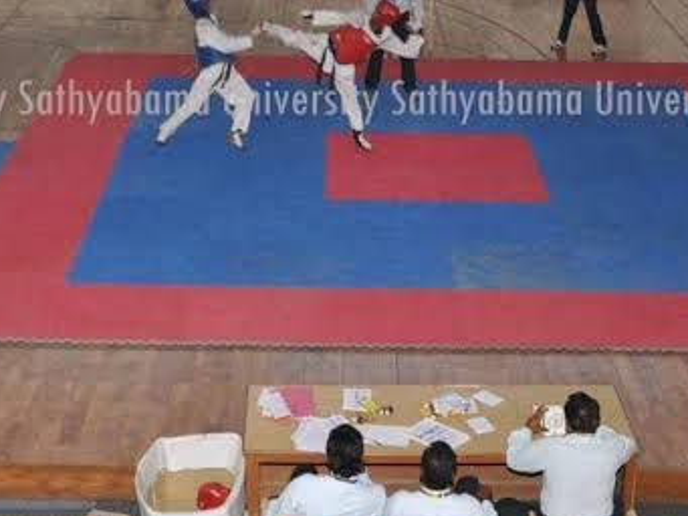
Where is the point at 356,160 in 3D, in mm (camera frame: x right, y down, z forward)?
(105, -850, 11305)

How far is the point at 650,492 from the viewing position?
711 centimetres

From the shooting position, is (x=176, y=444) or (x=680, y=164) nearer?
(x=176, y=444)

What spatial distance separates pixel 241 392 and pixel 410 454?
1.91 metres

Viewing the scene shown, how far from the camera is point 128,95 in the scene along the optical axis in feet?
41.6

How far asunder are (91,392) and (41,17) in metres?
8.74

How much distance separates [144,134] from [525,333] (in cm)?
466

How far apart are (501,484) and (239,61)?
8.12 m

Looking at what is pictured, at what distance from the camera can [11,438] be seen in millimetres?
7393

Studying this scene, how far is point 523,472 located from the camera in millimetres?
6090

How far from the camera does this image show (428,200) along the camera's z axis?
10.5 m

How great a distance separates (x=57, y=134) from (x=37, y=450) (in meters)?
5.07

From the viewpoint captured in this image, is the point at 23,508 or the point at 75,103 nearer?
the point at 23,508

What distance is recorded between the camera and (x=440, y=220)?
10161 mm

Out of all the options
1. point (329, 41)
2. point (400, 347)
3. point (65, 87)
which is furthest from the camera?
point (65, 87)

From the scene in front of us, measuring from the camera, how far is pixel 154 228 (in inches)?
392

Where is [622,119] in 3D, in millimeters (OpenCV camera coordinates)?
(2653, -1318, 12431)

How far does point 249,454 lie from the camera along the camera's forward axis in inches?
247

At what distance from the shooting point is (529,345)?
8451 millimetres

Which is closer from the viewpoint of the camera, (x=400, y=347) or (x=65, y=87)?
(x=400, y=347)

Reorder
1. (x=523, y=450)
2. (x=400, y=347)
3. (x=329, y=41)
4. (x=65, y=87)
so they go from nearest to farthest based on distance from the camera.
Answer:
(x=523, y=450), (x=400, y=347), (x=329, y=41), (x=65, y=87)

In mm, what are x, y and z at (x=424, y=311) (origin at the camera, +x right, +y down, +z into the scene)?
(544, 360, 8822)

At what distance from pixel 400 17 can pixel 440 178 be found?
1.52 metres
